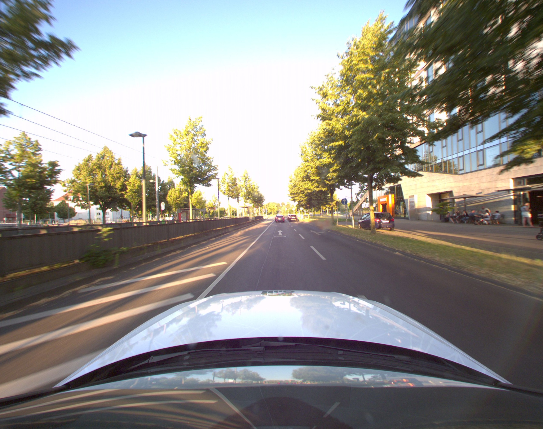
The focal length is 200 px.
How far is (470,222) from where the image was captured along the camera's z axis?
798 inches

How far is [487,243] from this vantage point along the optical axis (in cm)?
968

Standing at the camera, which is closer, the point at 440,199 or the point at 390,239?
the point at 390,239

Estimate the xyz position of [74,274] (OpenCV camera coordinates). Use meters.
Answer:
(-4.99, 1.51, 5.04)

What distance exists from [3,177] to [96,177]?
20.6 metres

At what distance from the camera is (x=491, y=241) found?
9.98 m

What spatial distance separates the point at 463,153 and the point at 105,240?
29539 mm

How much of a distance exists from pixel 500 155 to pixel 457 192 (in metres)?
21.9

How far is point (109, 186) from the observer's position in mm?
32421

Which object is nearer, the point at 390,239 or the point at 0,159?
the point at 390,239

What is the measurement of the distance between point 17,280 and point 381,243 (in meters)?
11.4

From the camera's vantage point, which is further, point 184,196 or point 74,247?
point 184,196

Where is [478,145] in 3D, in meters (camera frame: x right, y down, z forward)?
(5.80, -1.91, 5.79)

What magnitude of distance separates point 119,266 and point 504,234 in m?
18.6

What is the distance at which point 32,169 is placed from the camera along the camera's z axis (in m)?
13.1

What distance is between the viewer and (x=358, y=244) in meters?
10.4

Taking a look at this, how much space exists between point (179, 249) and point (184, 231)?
7.64ft

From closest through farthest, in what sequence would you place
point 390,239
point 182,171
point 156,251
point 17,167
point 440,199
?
point 156,251, point 390,239, point 182,171, point 17,167, point 440,199

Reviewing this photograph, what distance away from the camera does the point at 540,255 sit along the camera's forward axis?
6913mm

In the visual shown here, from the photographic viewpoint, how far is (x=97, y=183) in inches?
1209

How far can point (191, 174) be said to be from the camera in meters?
12.8

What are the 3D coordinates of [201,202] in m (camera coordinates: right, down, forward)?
(-15.34, -2.15, 42.25)

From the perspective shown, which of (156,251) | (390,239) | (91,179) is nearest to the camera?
(156,251)
